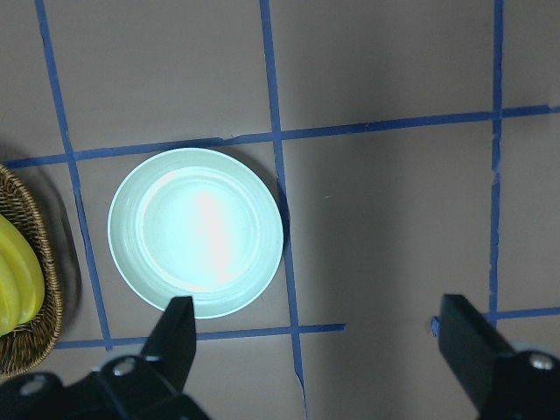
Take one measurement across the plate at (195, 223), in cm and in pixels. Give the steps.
Actual size ≈ 19.4 cm
Opposite edges: (110, 212), (281, 252)
Size in the image = √((281 - 110)² + (252 - 212)²) = 176 px
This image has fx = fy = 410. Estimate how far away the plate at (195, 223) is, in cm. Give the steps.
Depth = focal length × actual size / size in the image = 410 × 19.4 / 176 = 45.2 cm
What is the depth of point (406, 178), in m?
0.455
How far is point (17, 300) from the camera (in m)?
0.437
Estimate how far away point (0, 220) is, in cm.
44.2
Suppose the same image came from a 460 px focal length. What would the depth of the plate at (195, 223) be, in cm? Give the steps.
Depth = focal length × actual size / size in the image = 460 × 19.4 / 176 = 50.7 cm
